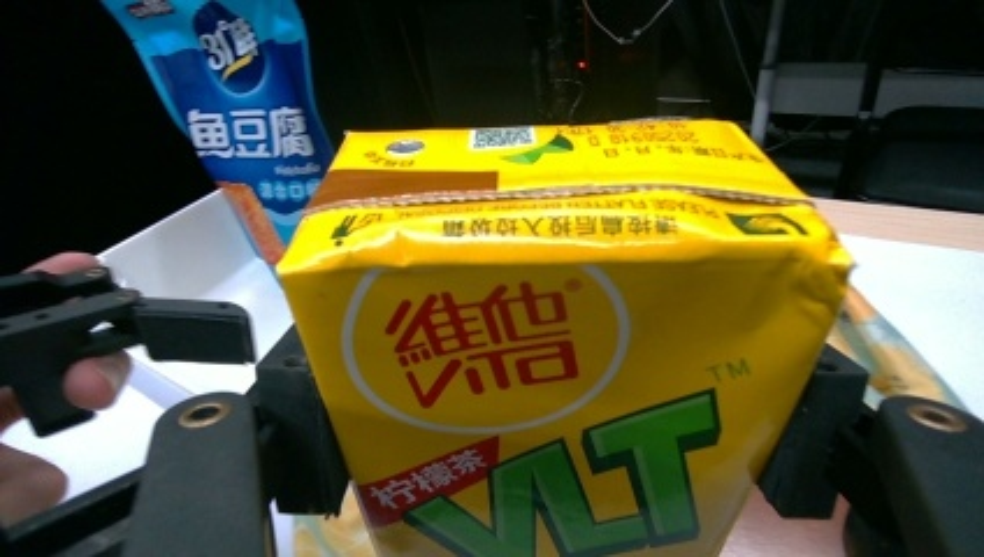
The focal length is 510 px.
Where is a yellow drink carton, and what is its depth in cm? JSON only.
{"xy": [565, 286], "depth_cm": 5.3}
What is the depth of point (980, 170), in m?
0.811
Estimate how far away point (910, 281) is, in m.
0.350
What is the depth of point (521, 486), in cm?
7.1
